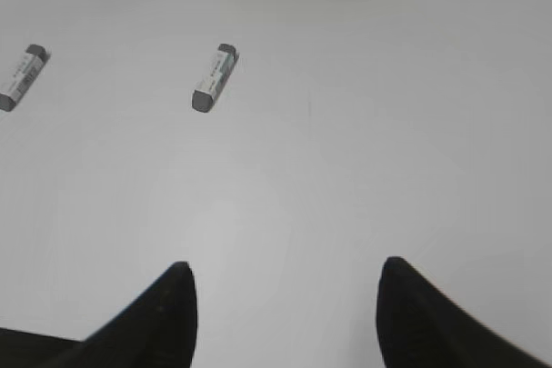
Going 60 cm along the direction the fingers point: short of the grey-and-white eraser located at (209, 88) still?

nope

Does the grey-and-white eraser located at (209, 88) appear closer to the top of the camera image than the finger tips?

yep

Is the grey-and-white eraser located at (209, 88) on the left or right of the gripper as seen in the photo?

left

